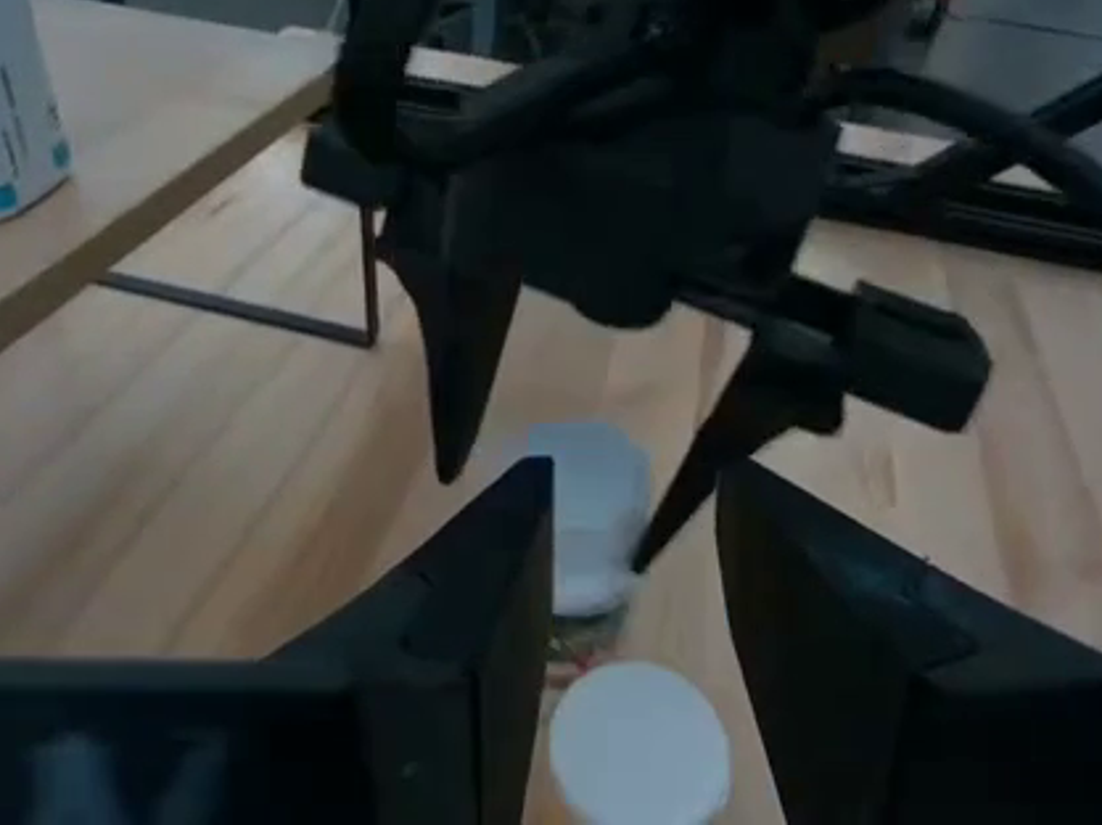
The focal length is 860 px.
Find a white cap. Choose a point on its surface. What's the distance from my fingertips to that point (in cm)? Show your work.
Where the fingertips would meet: pixel (650, 507), depth ~ 11.0 cm
White cap: pixel (638, 744), depth ~ 20.8 cm
Ahead = object depth - fingertip depth = 20.8 - 11.0 = 9.8 cm
Right of the fingertips ~ 0.6 cm
Down from the fingertips ~ 7.5 cm
Distance = sqrt(ahead**2 + right**2 + down**2) = sqrt(9.8**2 + 0.6**2 + 7.5**2) = 12.4 cm
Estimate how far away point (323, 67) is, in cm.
32.0
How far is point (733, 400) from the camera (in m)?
0.21
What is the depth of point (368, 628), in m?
0.06
